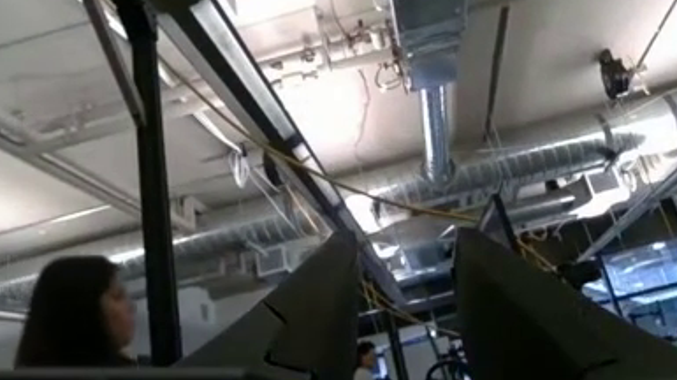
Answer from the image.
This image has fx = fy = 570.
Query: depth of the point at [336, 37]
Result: 10.3 ft
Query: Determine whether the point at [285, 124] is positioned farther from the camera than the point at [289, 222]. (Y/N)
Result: N
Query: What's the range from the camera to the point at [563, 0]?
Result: 10.4 ft
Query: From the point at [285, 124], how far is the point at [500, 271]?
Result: 7.9 ft
